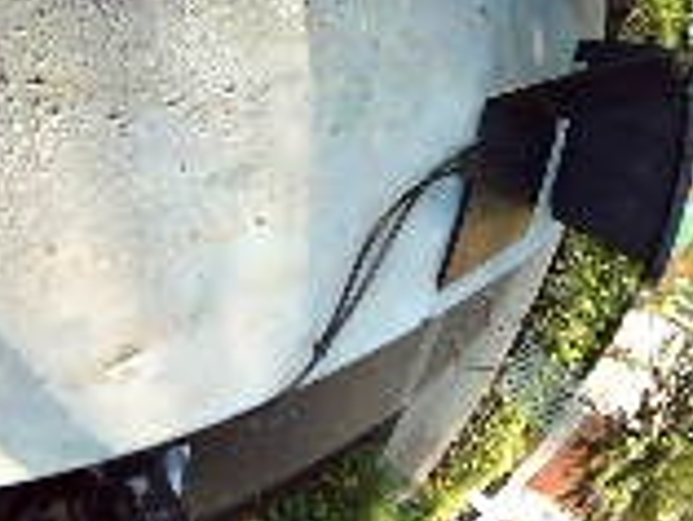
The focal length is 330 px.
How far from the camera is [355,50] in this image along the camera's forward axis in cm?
20.9

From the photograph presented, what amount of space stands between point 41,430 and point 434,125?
42.1 cm

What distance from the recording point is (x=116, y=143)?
5.16 inches

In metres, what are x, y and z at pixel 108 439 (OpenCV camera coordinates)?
(-0.183, 0.151, 0.205)

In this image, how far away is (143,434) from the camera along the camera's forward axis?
9.08 inches

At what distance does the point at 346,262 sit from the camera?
11.84 inches

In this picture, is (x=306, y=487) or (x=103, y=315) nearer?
(x=103, y=315)

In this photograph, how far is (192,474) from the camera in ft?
3.65

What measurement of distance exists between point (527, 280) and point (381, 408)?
87.12 inches

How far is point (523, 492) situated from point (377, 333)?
21.287ft

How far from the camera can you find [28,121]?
0.315 feet

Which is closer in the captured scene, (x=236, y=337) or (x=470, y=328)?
(x=236, y=337)

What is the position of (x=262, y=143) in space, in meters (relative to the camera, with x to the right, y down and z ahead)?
(-0.049, -0.071, 0.191)

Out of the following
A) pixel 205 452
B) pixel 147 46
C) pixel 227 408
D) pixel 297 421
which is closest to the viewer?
pixel 147 46

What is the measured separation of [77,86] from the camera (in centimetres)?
10.6

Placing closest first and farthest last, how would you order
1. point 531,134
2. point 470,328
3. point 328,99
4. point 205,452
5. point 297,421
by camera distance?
1. point 328,99
2. point 531,134
3. point 205,452
4. point 297,421
5. point 470,328

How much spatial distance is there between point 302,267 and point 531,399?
5024 millimetres

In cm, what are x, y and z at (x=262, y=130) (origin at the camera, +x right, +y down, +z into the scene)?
(-4.8, -7.8, 18.7)

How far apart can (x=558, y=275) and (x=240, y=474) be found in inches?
168.48

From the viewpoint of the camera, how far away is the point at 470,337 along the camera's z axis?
8.700 feet

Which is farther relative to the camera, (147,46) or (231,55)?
(231,55)

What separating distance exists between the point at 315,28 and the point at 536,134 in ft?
1.48

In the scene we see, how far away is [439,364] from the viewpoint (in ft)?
7.81
